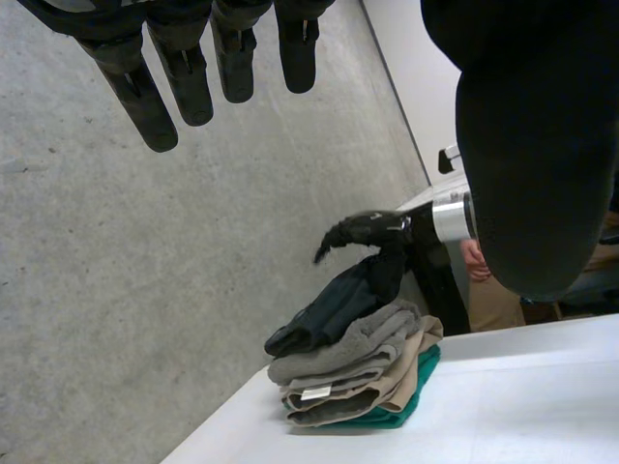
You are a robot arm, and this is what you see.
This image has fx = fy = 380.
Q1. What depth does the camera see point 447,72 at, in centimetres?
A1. About 241.8 cm

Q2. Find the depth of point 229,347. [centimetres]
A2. About 88.1 cm

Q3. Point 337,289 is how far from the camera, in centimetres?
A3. About 59.0 cm

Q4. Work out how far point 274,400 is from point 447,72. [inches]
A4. About 93.2 in

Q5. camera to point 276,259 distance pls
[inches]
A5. About 43.5 in

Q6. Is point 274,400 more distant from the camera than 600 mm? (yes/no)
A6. Yes

